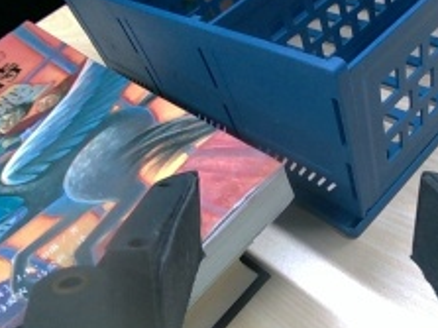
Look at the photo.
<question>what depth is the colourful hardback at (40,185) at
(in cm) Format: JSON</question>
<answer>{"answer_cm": 19.4}</answer>
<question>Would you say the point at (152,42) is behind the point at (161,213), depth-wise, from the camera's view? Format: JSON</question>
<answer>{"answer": true}</answer>
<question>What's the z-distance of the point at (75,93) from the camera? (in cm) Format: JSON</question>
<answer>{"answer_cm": 23.2}</answer>
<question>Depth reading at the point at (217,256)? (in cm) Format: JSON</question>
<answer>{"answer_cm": 14.4}</answer>
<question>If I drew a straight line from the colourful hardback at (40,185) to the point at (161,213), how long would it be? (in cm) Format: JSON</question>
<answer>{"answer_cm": 12.8}</answer>
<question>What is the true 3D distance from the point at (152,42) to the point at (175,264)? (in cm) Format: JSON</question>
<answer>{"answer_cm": 19.2}</answer>
